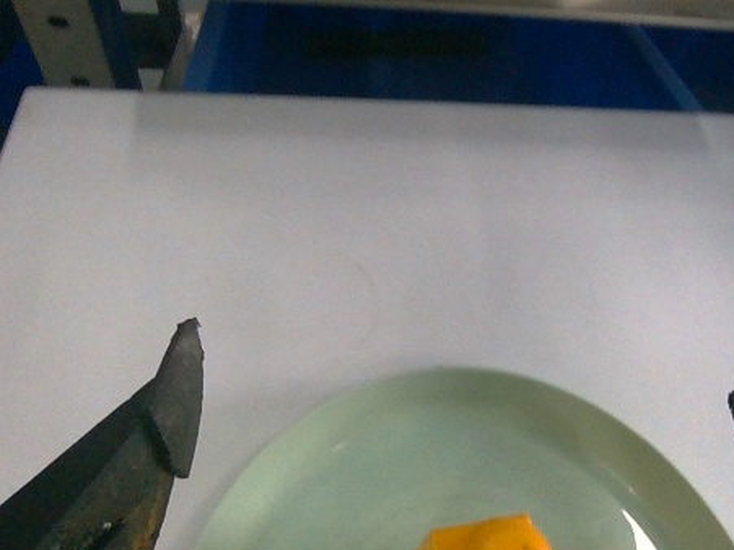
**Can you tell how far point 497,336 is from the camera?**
~0.269 meters

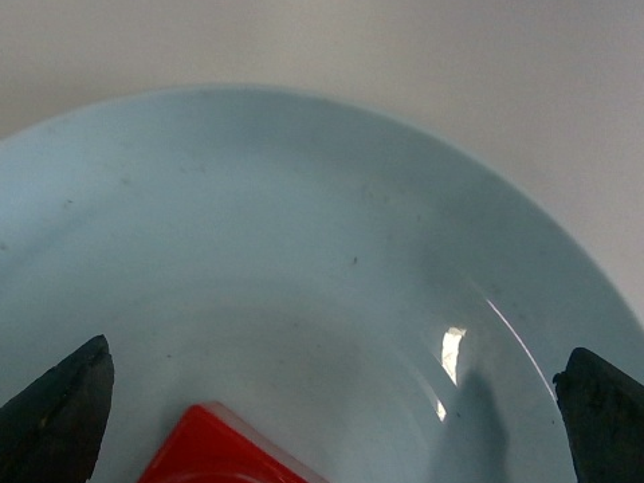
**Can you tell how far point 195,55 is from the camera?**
~0.143 meters

